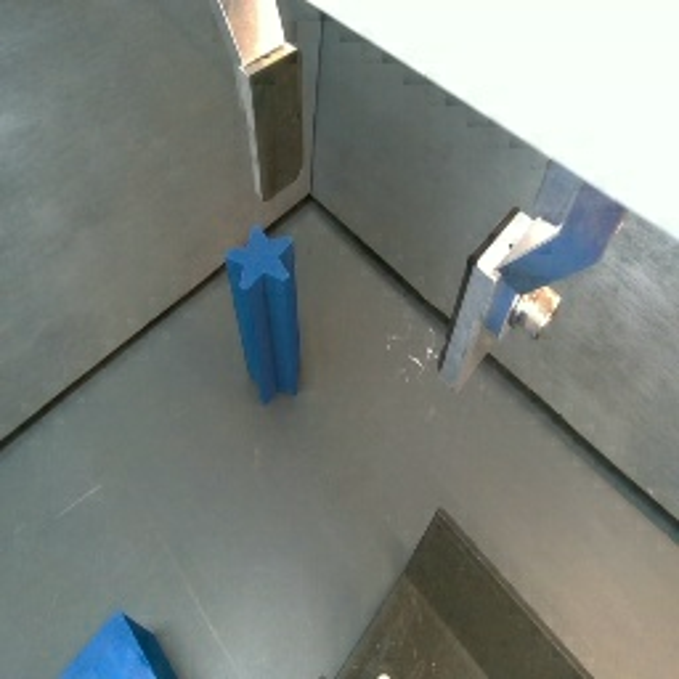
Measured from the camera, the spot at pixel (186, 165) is 14.2 inches away.
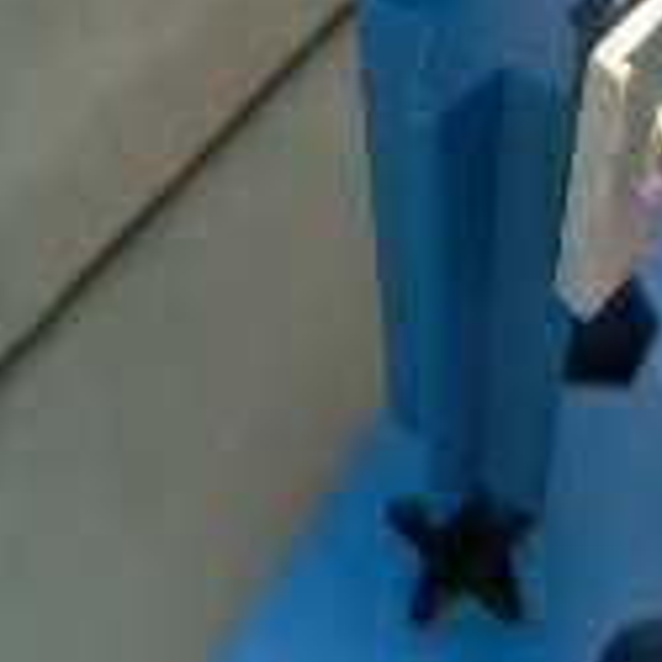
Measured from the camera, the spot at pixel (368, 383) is 12.8 inches away.
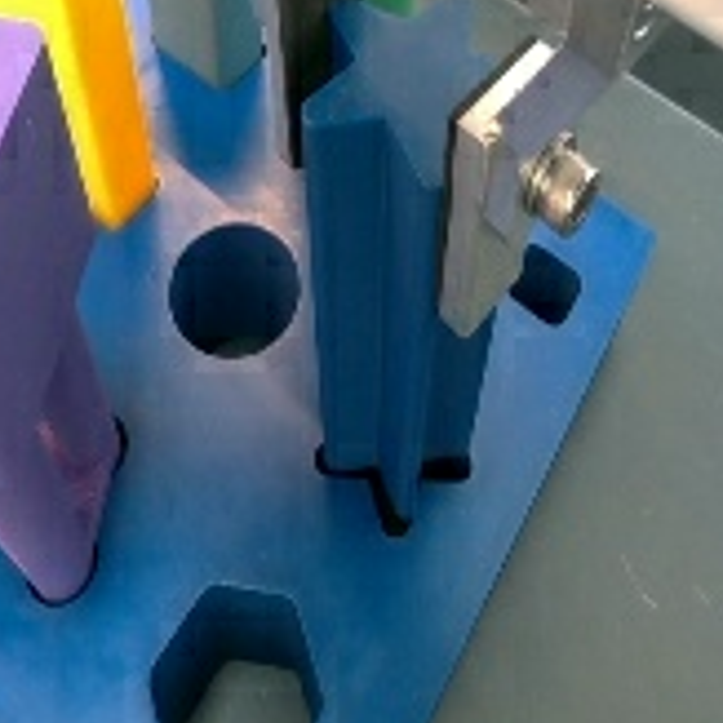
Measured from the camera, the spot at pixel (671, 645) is 9.4 inches away.
